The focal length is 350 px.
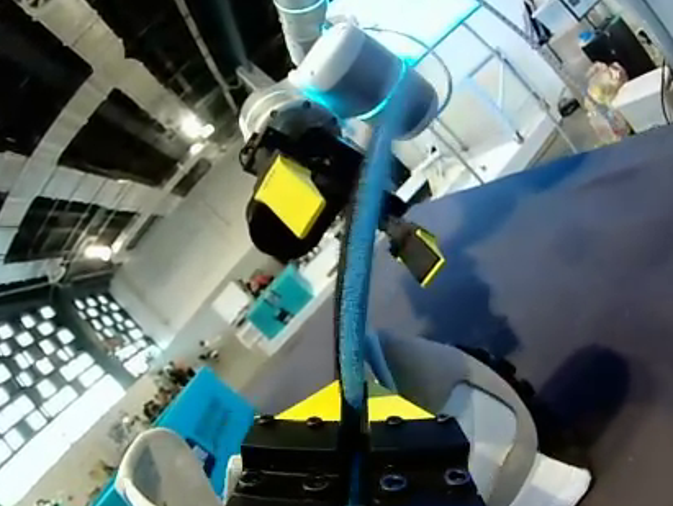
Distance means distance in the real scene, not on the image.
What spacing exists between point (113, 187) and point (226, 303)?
3.430 metres

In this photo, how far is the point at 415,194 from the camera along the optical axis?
3889 mm

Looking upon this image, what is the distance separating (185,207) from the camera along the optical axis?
6.808m

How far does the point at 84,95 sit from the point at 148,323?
516.0 cm

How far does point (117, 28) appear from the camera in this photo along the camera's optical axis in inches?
146.84

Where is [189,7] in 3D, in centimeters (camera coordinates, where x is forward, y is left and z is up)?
(428.8, 251.0, 403.3)

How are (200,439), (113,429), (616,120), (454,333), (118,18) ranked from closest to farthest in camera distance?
(454,333), (200,439), (616,120), (118,18), (113,429)

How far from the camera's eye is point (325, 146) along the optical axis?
0.859ft

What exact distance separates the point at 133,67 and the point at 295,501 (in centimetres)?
638.6

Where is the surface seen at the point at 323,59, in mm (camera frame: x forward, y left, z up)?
(348, 17, 218)

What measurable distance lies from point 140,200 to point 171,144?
4.573 ft

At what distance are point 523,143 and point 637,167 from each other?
2.876m

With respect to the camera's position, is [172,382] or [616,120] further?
[172,382]

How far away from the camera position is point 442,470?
6.9cm

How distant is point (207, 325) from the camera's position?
678.2cm

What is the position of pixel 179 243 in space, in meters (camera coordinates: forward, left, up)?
(6.889, 3.370, 0.204)

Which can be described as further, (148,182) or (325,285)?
(148,182)

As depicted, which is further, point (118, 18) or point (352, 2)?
point (118, 18)

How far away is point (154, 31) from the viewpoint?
4311mm

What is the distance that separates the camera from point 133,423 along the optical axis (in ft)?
20.072

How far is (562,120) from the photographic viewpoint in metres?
2.601

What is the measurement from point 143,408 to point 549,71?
9.135 m

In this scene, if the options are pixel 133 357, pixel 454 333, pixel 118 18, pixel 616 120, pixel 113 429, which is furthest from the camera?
pixel 133 357
